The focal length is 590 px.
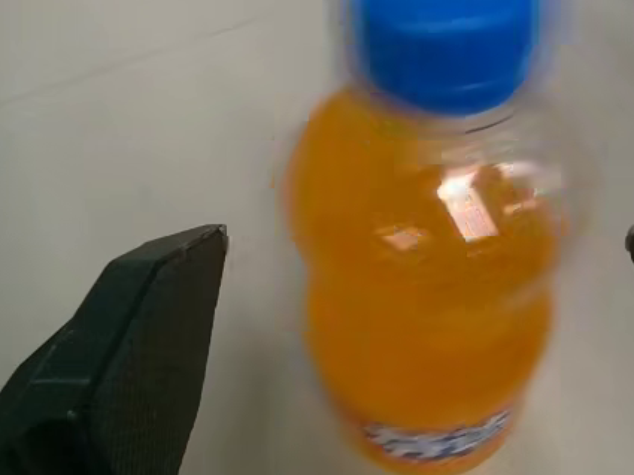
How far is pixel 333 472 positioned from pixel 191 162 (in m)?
0.15

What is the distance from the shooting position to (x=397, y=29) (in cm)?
6.5

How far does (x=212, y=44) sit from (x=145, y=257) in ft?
0.90

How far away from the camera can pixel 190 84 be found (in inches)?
12.18

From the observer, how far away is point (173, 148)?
0.920ft

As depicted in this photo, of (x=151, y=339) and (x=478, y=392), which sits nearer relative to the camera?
(x=151, y=339)

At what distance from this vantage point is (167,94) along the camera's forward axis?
0.31 metres

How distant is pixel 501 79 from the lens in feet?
0.26

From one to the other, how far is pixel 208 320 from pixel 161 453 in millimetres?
24

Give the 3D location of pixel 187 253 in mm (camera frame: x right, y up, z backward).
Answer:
(-18, -2, -87)

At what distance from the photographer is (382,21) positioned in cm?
6.6

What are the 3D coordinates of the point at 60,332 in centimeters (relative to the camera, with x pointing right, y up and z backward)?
(-2.9, -1.1, -7.0)

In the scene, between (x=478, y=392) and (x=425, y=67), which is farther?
(x=478, y=392)

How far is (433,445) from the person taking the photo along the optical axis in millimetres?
141

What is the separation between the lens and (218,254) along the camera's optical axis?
0.10 meters

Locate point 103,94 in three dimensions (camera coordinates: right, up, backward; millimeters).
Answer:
(-110, 74, -311)

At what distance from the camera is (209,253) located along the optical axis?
9.7cm

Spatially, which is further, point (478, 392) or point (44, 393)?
point (478, 392)

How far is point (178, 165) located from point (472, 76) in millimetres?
218

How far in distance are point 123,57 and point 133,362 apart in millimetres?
298
